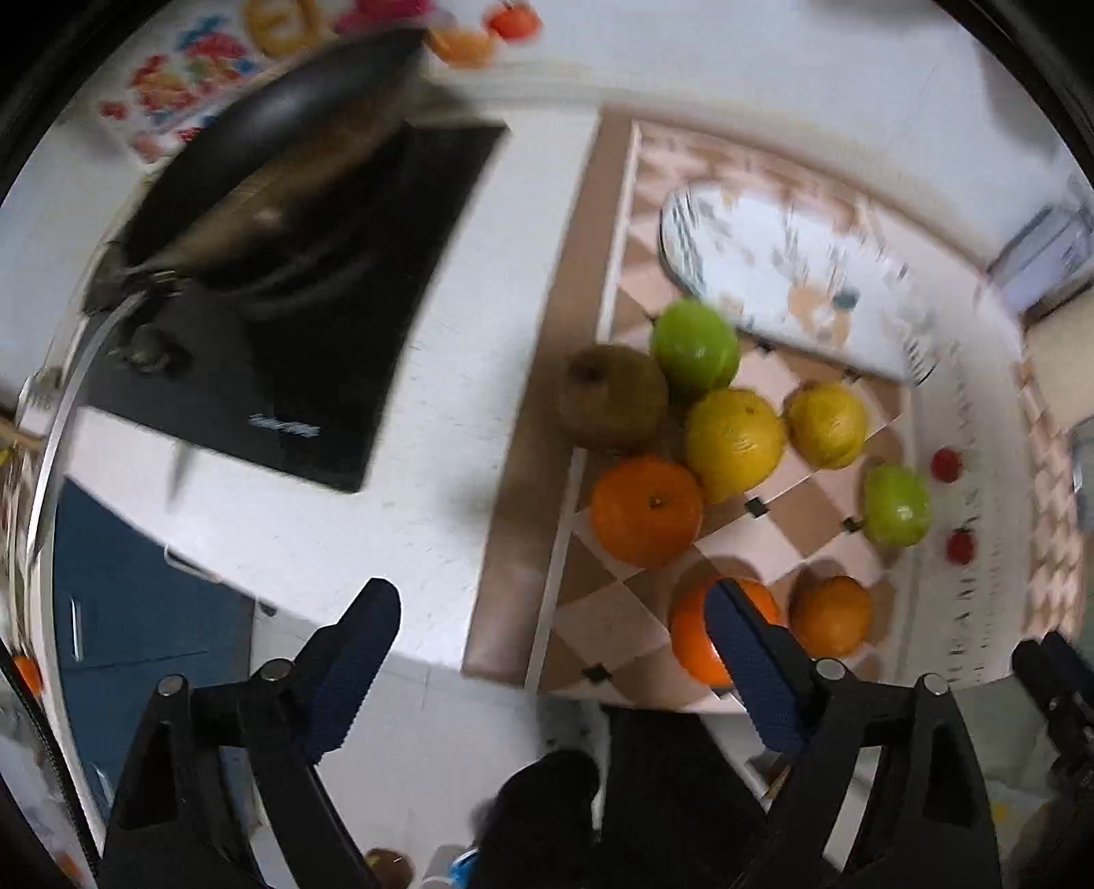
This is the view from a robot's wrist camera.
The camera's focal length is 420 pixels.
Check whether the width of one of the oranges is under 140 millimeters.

Yes

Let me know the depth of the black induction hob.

Estimated at 261 millimeters.

